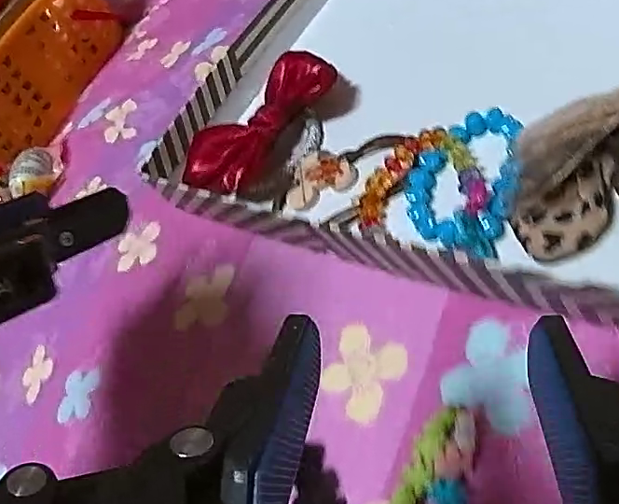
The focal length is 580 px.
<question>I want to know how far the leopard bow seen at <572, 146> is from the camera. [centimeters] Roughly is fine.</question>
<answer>18 centimetres</answer>
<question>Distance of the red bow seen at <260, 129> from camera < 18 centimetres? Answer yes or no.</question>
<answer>no</answer>
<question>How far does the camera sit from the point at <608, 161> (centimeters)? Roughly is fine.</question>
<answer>18 centimetres</answer>
